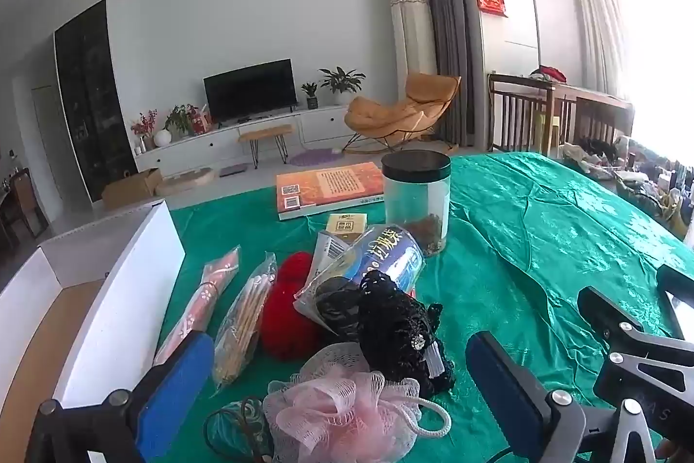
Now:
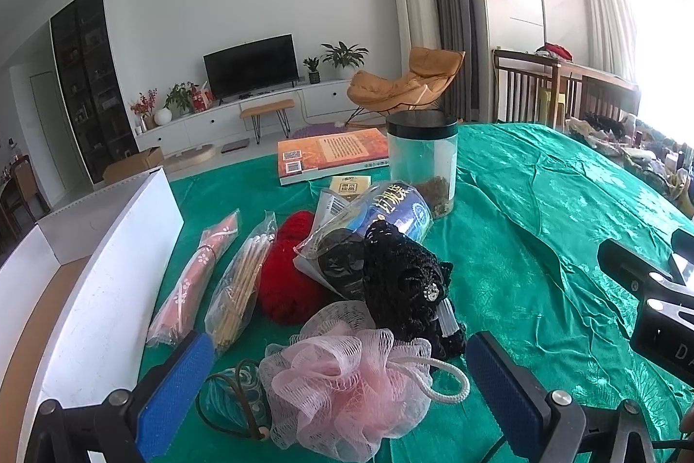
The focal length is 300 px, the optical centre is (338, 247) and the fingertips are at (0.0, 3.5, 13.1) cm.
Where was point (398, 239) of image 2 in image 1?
[389, 291]
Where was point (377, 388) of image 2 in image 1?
[370, 423]
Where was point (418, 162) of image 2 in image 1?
[412, 201]
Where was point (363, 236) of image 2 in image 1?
[358, 285]
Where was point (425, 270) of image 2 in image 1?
[413, 321]
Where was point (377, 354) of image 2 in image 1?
[370, 394]
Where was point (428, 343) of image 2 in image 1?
[417, 383]
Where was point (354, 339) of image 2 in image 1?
[348, 381]
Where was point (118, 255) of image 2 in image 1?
[123, 289]
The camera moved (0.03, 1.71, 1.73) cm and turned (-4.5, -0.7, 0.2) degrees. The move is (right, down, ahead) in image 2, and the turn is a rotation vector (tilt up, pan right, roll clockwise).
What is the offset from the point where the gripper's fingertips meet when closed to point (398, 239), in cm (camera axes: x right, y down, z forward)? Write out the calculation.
Match in image 1: (389, 291)
Lens distortion: small
Without the rotation = (389, 291) rotated by (4.5, 0.7, -0.2) degrees = (392, 267)
Parallax in y = 267 - 239 = 28 px
Pixels from centre = 267 - 247 = 20 px
Depth = (focal length * move down - pixels from centre * move ahead) / parallax = (300 * 1.71 - 20 * 1.73) / 28 = (513 - 34.6) / 28 = 478.4 / 28 = 17.1 cm
Right of the camera = (x - centre x) * depth / focal length = (398 - 338) * 17.1 / 300 = 3.4 cm
Down from the camera = (y - centre y) * depth / focal length = (239 - 247) * 17.1 / 300 = -0.5 cm
From the fingertips = (right, down, depth) - fingertips = (3.4, -0.5, 17.1) - (0.0, 3.5, 13.1) = (3.4, -4.0, 4.0) cm
Between the fingers? no
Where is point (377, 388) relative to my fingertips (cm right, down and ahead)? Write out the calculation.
Match in image 1: (370, 423)
Lens distortion: too large to triangulate
Depth by eye: about 13.6 cm
Right of the camera: about 1.9 cm
Down from the camera: about 7.0 cm
From the fingertips = (right, down, depth) - fingertips = (1.9, 7.0, 13.6) - (0.0, 3.5, 13.1) = (1.9, 3.5, 0.5) cm
Between the fingers? no
